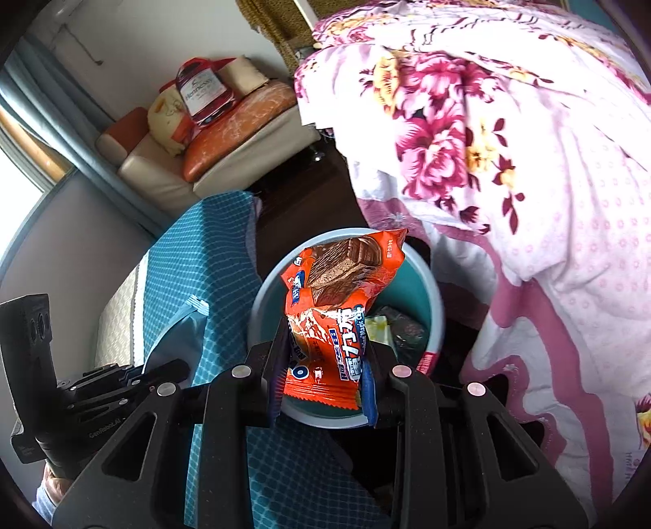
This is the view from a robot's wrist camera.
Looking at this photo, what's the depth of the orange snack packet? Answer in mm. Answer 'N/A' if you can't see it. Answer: Roughly 97 millimetres
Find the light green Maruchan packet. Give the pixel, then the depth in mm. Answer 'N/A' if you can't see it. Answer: N/A
